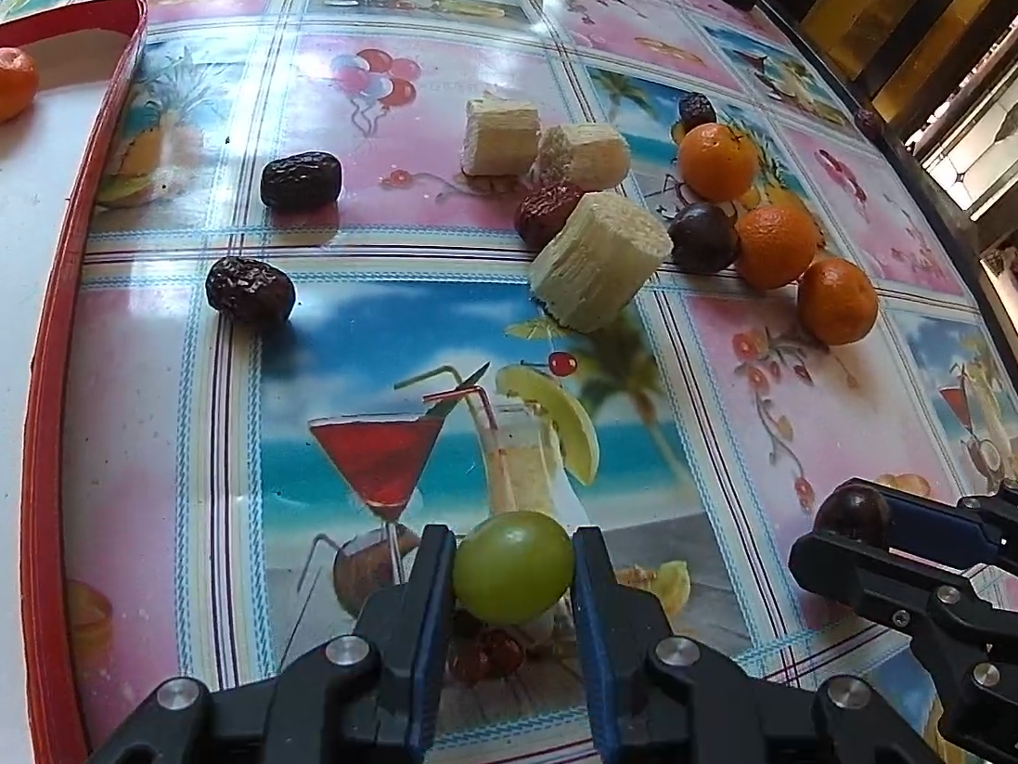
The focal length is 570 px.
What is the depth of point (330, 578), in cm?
12.2
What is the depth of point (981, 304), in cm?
30.0
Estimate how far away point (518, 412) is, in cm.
15.8
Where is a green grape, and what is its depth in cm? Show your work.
Location: (516, 564)
Opposite edges: (513, 511), (513, 624)
Size in the image = 624 - 511 = 113 px
Actual size ≈ 2.3 cm
Distance = focal length · actual size / size in the image = 570 · 2.3 / 113 = 11.6 cm
